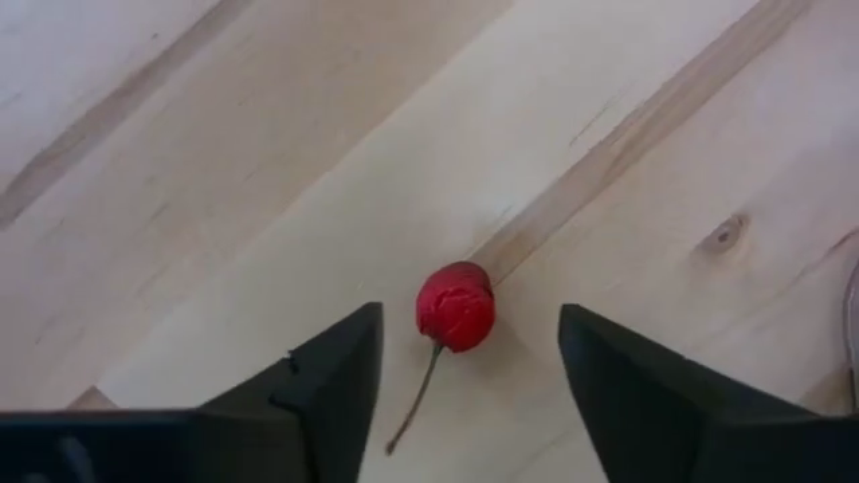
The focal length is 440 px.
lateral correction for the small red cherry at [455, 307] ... 0.2 in left
